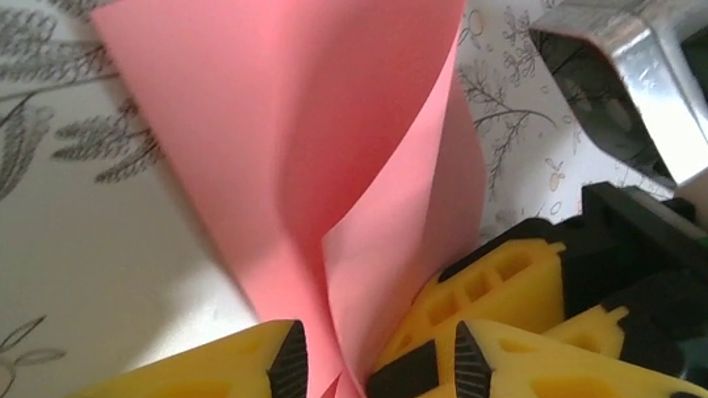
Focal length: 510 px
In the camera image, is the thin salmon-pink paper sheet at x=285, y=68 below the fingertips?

no

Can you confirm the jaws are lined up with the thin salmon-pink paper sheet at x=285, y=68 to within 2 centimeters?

no

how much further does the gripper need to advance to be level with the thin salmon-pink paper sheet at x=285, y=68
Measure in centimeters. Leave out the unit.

4

